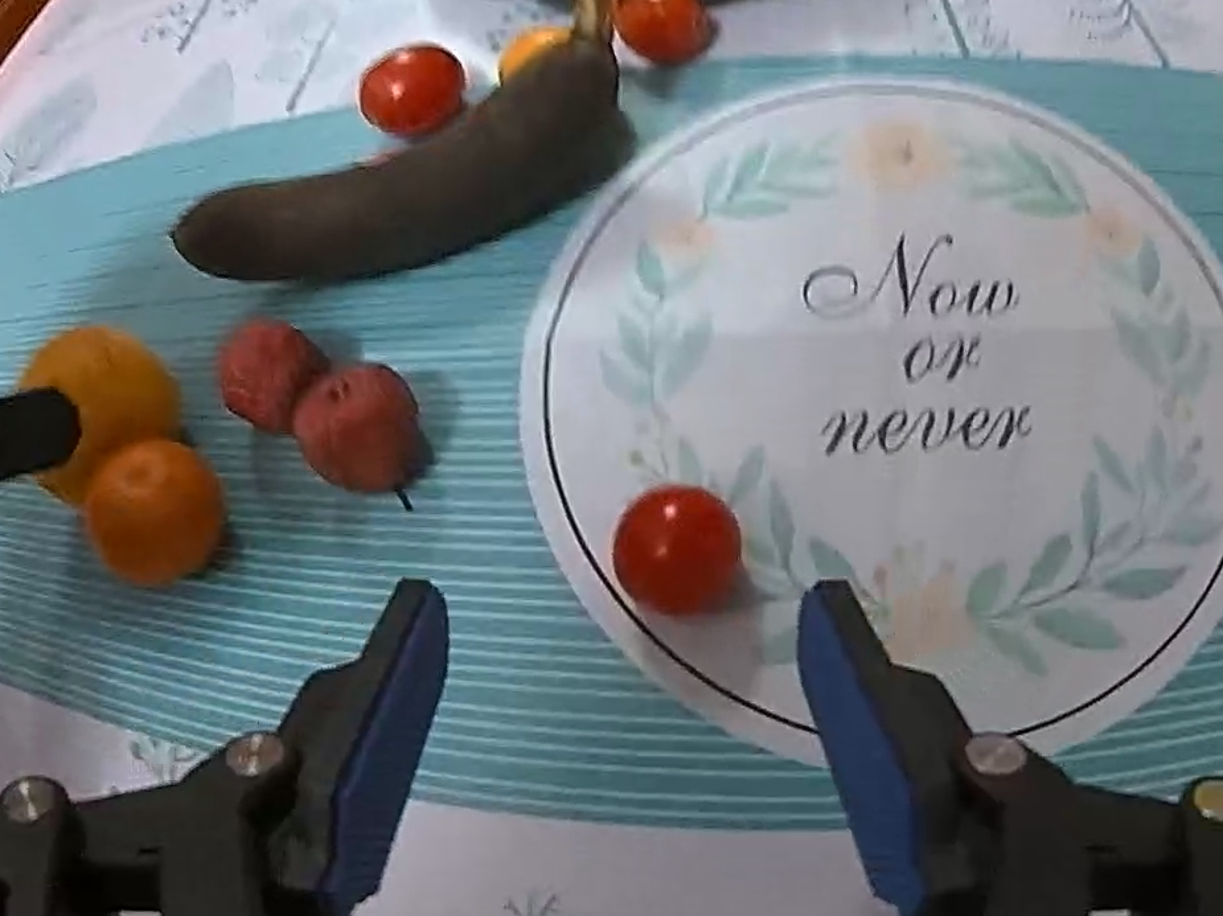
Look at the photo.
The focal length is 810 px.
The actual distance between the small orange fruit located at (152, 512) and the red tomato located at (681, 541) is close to 0.131 meters.
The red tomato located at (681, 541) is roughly 0.026 meters across.
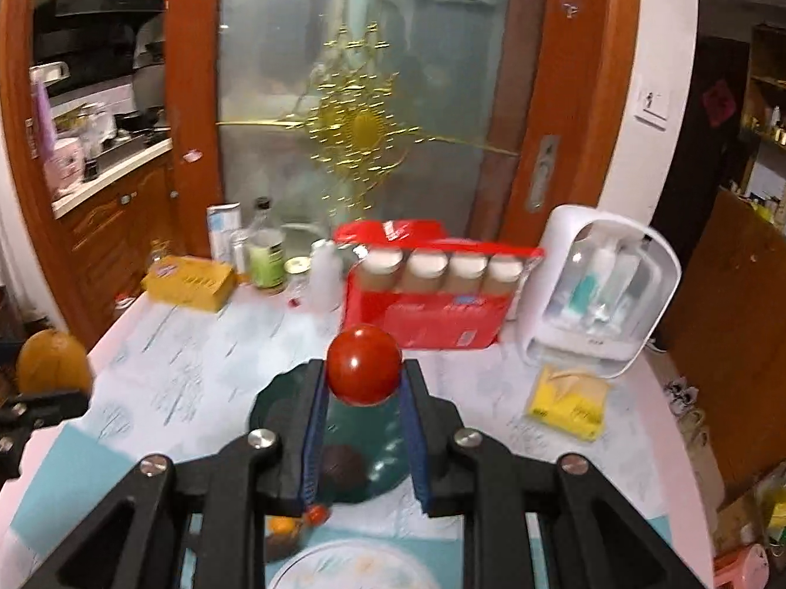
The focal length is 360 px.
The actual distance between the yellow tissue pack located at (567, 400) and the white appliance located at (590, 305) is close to 0.183 meters.
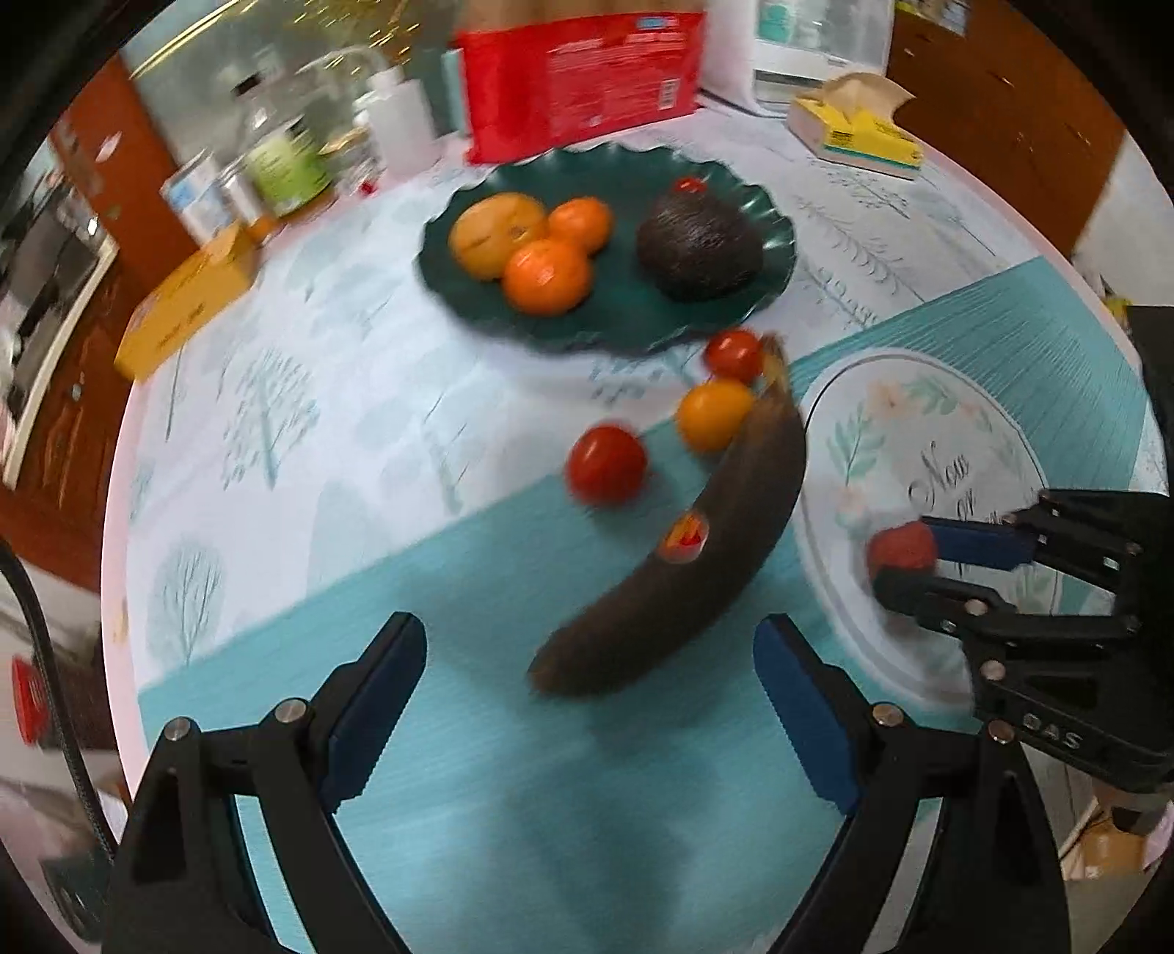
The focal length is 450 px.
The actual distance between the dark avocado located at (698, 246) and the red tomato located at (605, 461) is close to 0.119 meters.
